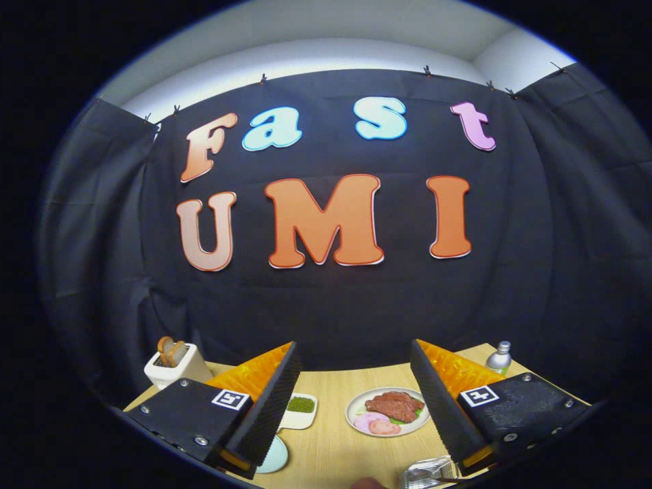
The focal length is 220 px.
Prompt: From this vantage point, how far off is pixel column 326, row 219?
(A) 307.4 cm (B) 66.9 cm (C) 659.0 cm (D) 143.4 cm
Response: B

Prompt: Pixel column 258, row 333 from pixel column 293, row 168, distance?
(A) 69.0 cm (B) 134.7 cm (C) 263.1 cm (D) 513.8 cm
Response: A

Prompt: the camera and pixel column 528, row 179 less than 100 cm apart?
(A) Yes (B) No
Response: A

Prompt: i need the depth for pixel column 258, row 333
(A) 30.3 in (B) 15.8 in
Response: A

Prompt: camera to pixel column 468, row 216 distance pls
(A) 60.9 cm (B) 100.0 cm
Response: A

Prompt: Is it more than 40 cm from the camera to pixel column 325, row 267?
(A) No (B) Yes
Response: B

